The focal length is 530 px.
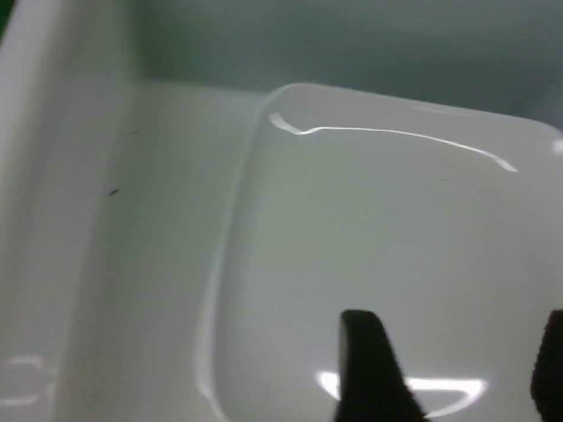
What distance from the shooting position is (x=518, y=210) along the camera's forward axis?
14.96 inches

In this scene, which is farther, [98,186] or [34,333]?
[98,186]

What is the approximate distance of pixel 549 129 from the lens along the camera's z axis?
379 mm

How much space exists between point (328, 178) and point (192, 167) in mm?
102

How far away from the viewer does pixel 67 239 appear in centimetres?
31.6

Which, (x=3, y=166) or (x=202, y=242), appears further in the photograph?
(x=202, y=242)

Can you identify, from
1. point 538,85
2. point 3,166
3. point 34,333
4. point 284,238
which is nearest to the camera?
point 3,166

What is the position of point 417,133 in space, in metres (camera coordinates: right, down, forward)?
(0.097, -0.056, 0.386)

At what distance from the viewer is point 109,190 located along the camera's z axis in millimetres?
372

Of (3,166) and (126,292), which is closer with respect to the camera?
(3,166)

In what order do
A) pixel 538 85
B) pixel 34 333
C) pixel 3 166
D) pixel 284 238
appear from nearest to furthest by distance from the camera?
pixel 3 166
pixel 34 333
pixel 284 238
pixel 538 85

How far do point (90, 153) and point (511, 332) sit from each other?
0.955 feet

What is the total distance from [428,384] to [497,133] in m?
0.18

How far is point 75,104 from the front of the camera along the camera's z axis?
29.8 centimetres

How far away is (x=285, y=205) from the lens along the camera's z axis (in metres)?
0.35

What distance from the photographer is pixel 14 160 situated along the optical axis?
0.760 feet

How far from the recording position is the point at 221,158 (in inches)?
15.70

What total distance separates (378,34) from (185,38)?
5.36 inches

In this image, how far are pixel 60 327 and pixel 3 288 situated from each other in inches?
3.49

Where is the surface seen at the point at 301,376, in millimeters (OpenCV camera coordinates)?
(12, 96, 308)

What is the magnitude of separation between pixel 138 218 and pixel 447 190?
0.22m

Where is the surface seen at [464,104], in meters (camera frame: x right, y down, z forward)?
(0.148, -0.086, 0.440)

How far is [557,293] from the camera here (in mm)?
353
